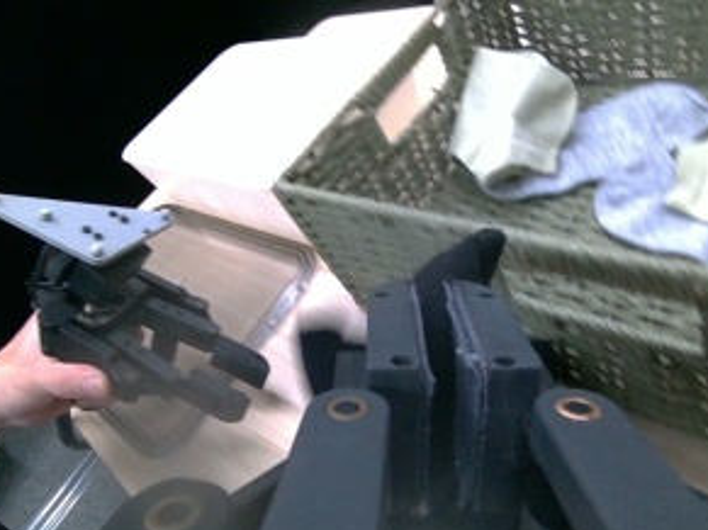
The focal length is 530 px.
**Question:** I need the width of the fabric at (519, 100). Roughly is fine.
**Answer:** 8 cm.

